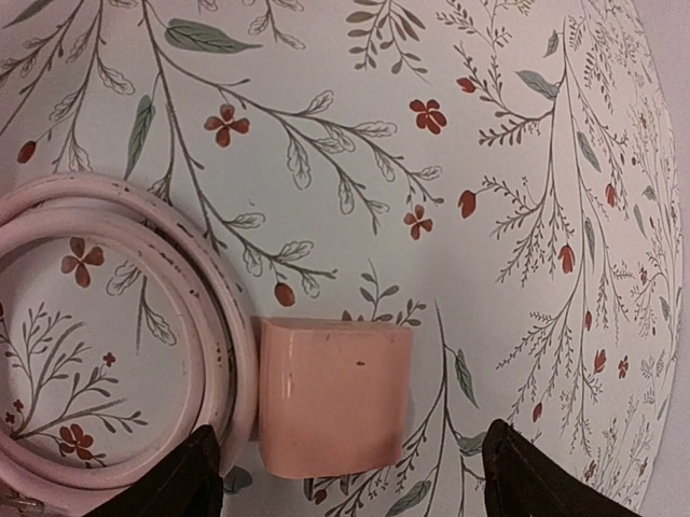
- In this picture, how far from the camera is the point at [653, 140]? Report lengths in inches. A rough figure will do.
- It's roughly 10 inches from the lens.
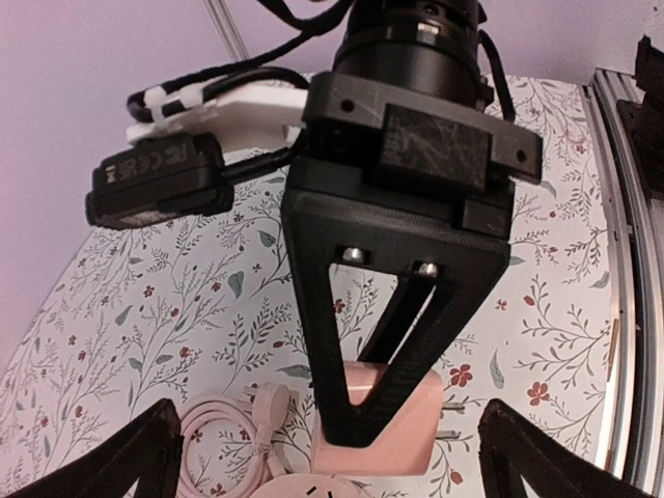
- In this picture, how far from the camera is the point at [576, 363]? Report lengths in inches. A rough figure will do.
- It's roughly 9 inches from the lens.
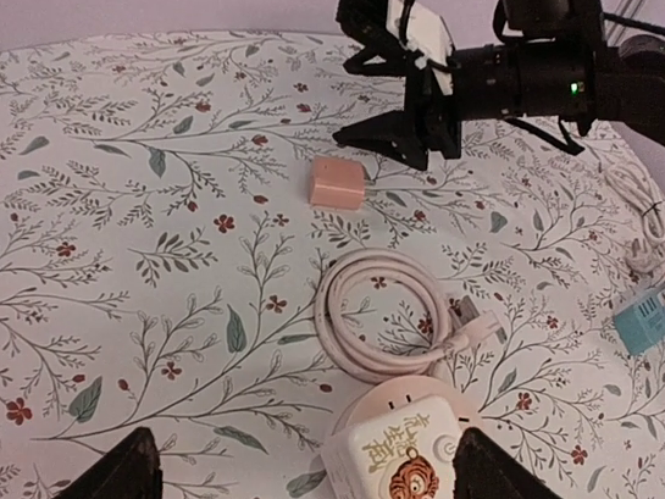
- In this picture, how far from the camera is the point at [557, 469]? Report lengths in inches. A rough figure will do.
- It's roughly 10 inches from the lens.
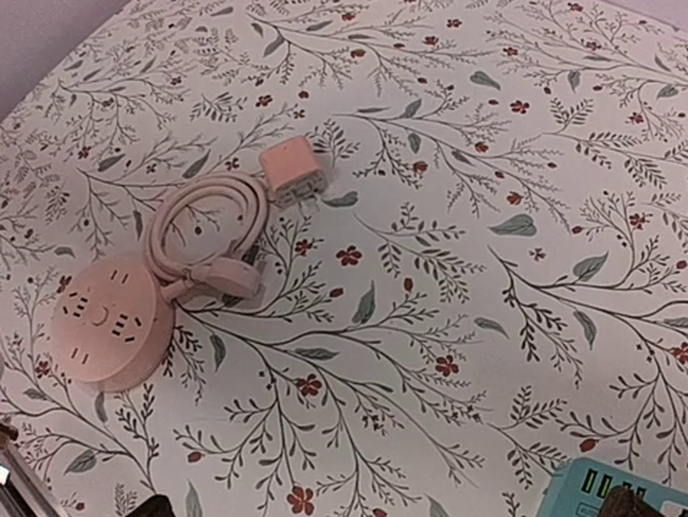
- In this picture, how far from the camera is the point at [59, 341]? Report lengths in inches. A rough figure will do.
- It's roughly 13 inches from the lens.
